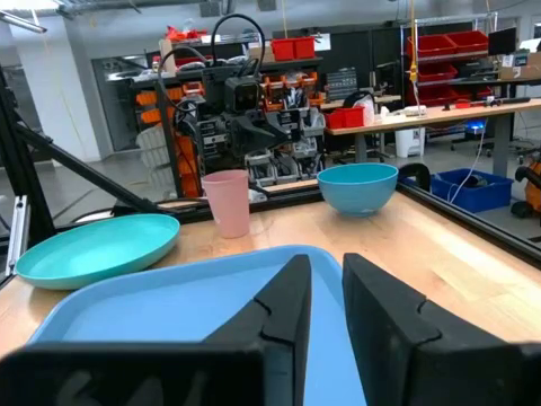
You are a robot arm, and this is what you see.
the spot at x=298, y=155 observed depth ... 2.46 metres
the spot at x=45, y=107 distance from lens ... 4.78 metres
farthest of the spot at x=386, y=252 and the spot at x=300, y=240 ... the spot at x=300, y=240
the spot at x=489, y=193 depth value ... 2.58 metres
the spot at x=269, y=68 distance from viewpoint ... 2.25 metres
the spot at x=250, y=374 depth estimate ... 0.04 metres
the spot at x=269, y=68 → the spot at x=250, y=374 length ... 2.37 metres
